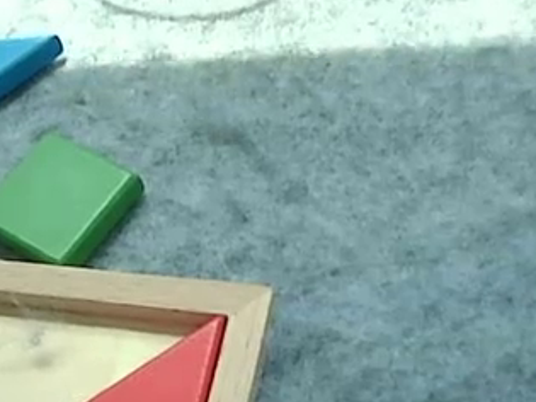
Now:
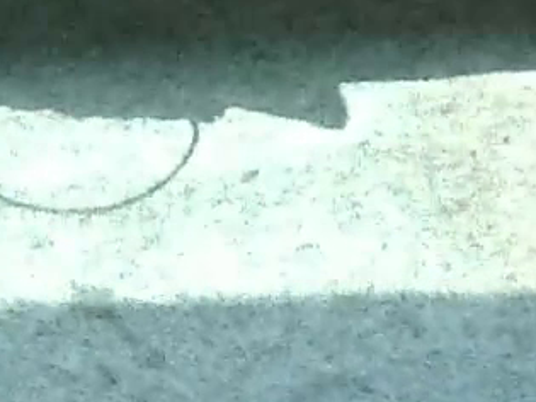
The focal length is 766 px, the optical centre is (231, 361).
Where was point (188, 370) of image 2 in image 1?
[336, 205]
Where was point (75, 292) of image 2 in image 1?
[198, 113]
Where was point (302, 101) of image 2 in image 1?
out of view
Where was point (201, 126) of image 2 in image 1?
out of view
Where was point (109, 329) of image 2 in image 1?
[239, 157]
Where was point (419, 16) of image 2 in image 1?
out of view
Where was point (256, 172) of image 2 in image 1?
out of view
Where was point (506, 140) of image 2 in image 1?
out of view
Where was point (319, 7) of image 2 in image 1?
out of view
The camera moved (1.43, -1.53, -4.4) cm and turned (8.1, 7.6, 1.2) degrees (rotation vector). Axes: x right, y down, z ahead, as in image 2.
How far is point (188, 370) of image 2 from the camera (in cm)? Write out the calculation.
Match in image 1: (336, 205)
Lens distortion: small
Corrected for the turn = (336, 205) rotated by (-8.1, -7.6, -1.2) degrees = (231, 315)
Parallax in y = 315 − 370 = -55 px
Pixels from centre = 315 − 361 = -46 px
Depth = (focal length × move down − pixels from centre × move ahead) / parallax = (766 × (-1.53) − (-46) × (-4.4)) / (-55) = (-1171.98 − 202.4) / (-55) = -1374.38 / (-55) = 25.0 cm
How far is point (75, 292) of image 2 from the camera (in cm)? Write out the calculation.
Match in image 1: (198, 113)
Lens distortion: small
Corrected for the turn = (198, 113) rotated by (-8.1, -7.6, -1.2) degrees = (94, 227)
Parallax in y = 227 − 292 = -65 px
Pixels from centre = 227 − 361 = -134 px
Depth = (focal length × move down − pixels from centre × move ahead) / parallax = (766 × (-1.53) − (-134) × (-4.4)) / (-65) = (-1171.98 − 589.6) / (-65) = -1761.58 / (-65) = 27.1 cm
